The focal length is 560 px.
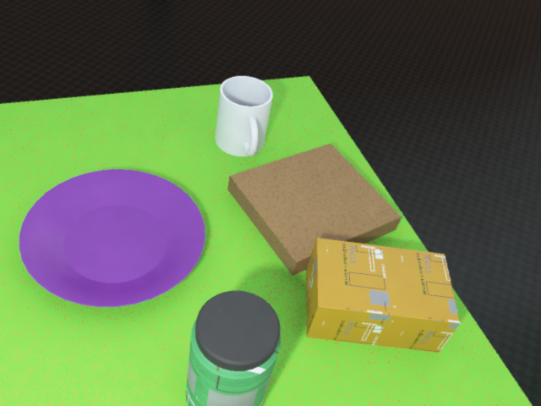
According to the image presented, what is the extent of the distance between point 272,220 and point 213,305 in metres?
0.244

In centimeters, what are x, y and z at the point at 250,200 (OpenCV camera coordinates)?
(-2.6, -0.3, 73.4)

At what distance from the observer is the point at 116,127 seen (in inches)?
32.92

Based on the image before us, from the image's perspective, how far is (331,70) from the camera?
2.277 m

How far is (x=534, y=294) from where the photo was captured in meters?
1.620

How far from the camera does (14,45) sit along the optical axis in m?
2.074

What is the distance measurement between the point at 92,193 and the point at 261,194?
21.8 cm

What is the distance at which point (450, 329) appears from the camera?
0.615m

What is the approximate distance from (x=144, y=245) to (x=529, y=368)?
3.859 feet

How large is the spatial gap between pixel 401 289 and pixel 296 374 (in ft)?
0.484

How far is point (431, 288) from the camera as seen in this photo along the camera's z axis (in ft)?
2.071

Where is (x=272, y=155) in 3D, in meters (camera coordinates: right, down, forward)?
(0.003, -0.072, 0.846)

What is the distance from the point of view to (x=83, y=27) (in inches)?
87.53

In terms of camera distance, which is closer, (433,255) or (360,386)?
(360,386)

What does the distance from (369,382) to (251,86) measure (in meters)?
0.446

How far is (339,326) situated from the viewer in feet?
2.028

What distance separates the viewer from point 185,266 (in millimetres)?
656

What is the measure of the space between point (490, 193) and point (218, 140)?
4.413 feet

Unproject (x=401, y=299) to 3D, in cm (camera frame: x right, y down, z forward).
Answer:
(14.3, 10.5, 61.5)
